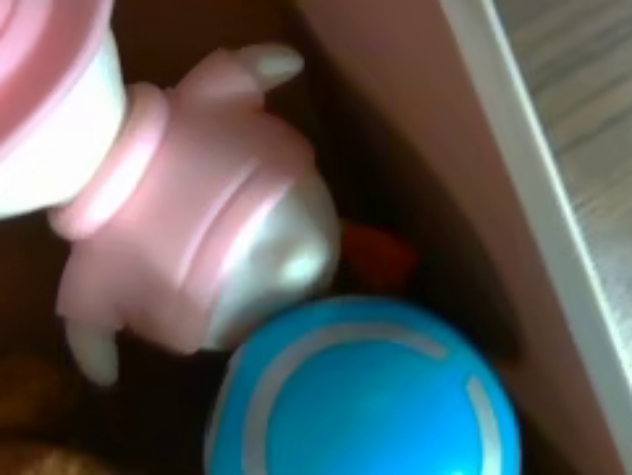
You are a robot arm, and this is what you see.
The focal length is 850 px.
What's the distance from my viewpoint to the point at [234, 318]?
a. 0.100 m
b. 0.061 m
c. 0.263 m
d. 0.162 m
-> d
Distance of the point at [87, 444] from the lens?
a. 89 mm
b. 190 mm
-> b
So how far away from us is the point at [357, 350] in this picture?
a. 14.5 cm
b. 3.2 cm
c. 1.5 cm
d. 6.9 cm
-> a
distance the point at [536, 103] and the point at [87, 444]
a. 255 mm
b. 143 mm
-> b
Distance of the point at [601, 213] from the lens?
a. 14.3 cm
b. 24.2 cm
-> b
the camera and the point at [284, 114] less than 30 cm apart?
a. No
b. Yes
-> b
